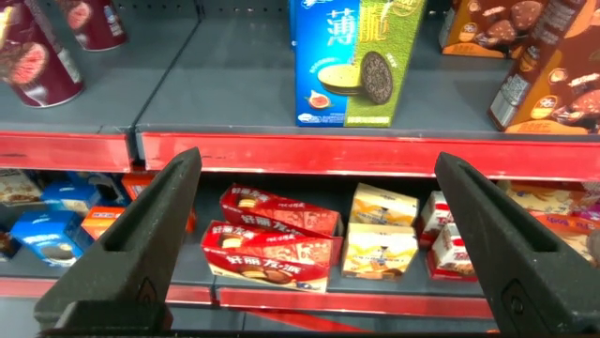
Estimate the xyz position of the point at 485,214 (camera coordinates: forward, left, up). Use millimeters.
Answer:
(89, -55, -14)

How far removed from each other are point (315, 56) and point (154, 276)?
8.57 inches

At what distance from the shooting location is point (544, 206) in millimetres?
556

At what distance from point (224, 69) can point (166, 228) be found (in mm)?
344

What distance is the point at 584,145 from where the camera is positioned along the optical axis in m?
0.298

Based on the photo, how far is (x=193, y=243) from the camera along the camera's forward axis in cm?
66.6

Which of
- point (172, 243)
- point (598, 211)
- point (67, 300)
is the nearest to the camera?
point (67, 300)

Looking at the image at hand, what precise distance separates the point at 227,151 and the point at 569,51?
0.991ft

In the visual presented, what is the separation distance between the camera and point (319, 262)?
0.535 metres

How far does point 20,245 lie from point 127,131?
1.968 feet

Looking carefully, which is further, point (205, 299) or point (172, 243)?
point (205, 299)

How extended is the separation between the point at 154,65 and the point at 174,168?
1.177ft

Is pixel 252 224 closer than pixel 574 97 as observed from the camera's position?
No

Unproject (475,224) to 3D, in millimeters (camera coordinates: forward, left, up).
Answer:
(94, -55, -18)

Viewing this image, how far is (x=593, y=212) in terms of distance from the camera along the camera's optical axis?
1.860 feet

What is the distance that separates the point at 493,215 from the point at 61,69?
1.361ft

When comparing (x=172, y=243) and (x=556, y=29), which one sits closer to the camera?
(x=172, y=243)

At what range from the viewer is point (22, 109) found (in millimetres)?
337

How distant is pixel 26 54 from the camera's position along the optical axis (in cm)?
30.3

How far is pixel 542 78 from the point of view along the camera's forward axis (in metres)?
0.256

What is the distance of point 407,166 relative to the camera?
0.316 meters

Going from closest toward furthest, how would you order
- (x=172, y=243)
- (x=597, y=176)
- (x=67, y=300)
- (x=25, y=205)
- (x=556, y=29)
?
(x=67, y=300) → (x=172, y=243) → (x=556, y=29) → (x=597, y=176) → (x=25, y=205)

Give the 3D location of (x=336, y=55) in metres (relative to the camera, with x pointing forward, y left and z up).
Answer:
(0.254, -0.032, 0.092)
